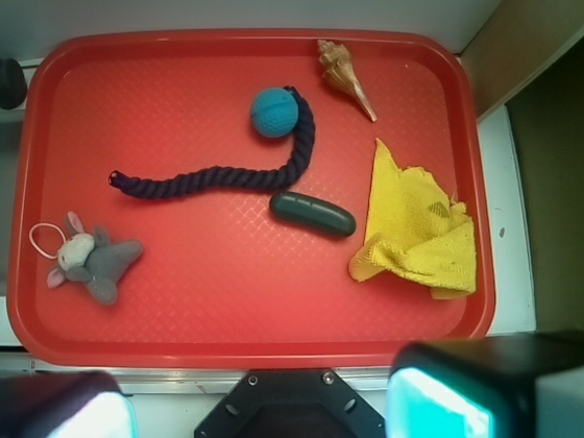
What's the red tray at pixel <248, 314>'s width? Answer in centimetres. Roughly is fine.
40

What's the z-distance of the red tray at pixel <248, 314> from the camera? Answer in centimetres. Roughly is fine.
29

